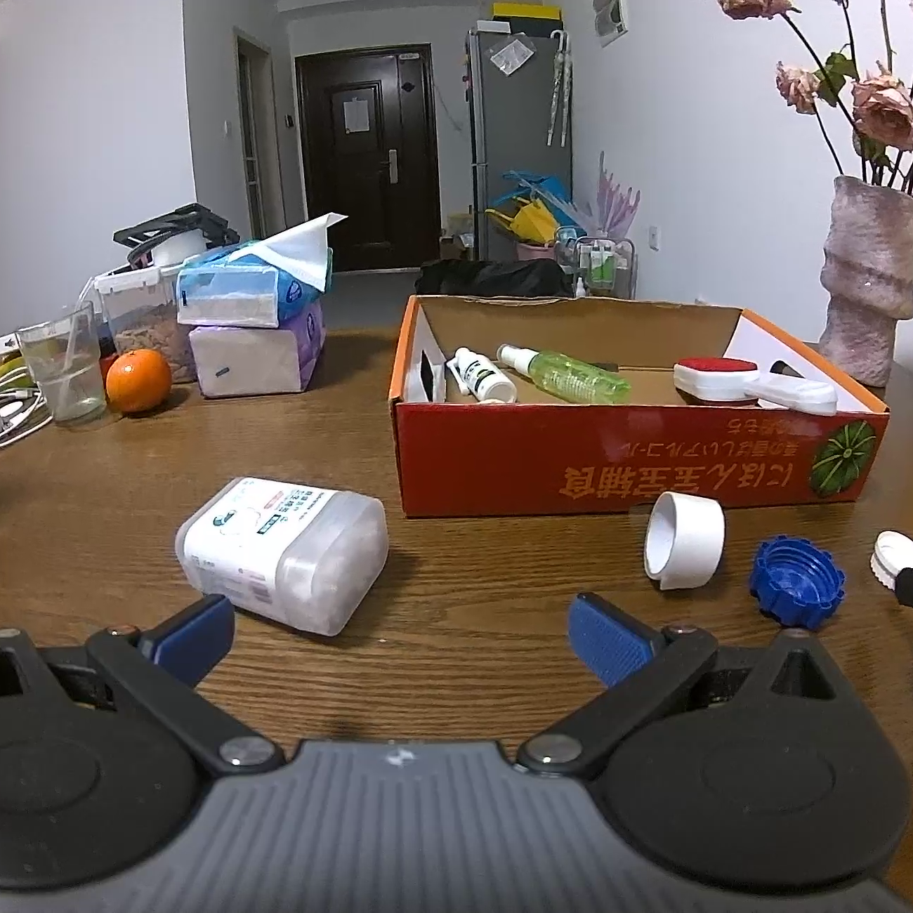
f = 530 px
**Passing an item from the spot of the white bottle at (298,556) to the spot of the blue cap at (805,590), which image direction does it move: right or left? Format: JSON**
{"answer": "right"}

**To separate the white bottle at (298,556) from the blue cap at (805,590) by inserting the gripper between them, on which side of the white bottle at (298,556) does it enter in the image, left or right? Format: JSON**
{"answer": "right"}

